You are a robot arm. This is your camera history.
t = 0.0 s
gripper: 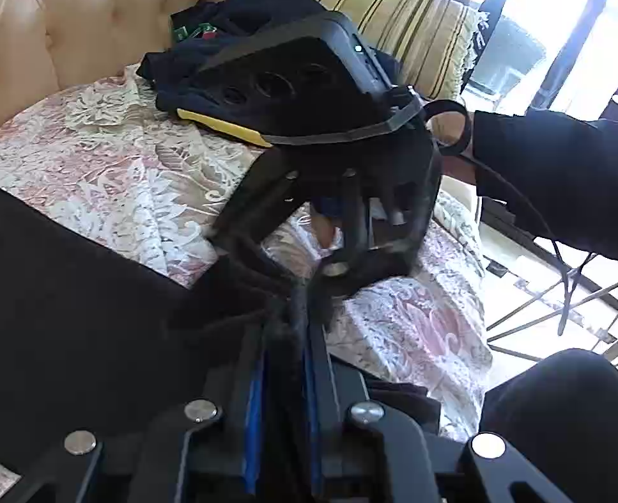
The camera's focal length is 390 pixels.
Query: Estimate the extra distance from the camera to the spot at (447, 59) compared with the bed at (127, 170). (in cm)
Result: 39.4 cm
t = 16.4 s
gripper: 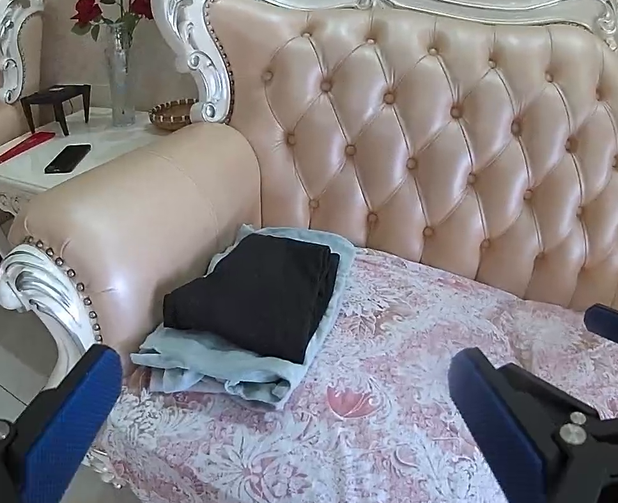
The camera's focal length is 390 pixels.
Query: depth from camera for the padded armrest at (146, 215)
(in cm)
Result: 50.1 cm
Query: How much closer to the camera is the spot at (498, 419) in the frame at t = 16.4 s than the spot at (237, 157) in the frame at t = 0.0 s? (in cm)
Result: 33.4 cm
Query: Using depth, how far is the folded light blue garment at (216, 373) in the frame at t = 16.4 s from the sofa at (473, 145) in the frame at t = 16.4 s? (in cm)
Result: 63.2 cm
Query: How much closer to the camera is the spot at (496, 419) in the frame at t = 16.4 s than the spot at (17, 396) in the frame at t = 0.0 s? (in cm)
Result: 8.4 cm
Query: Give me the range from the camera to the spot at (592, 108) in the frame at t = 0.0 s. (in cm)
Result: 125.6 cm
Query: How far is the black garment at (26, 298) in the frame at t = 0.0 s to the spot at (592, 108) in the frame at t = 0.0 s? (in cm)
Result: 184.5 cm
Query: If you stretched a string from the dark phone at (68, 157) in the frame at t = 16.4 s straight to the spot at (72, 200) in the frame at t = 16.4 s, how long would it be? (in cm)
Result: 65.3 cm
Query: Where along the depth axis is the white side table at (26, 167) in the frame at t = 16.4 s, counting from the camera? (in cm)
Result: 85.0 cm
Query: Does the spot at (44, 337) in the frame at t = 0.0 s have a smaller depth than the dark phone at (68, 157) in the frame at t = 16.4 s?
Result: yes
